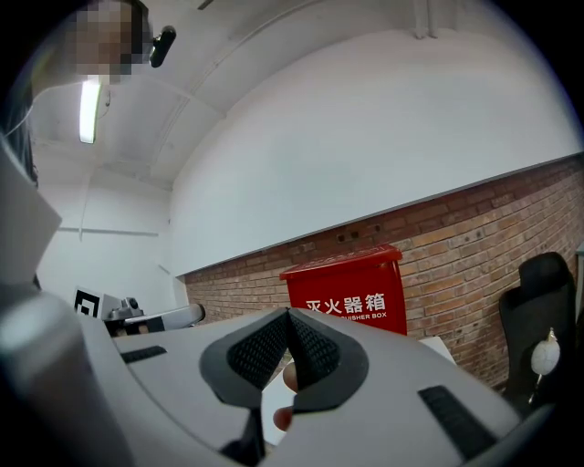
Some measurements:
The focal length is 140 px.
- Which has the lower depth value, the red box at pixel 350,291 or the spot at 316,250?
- the red box at pixel 350,291
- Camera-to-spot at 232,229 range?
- 97 cm
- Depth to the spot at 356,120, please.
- 57 cm
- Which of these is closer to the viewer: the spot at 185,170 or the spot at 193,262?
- the spot at 193,262
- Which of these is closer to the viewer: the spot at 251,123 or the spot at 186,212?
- the spot at 251,123
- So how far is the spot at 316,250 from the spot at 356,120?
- 75 cm
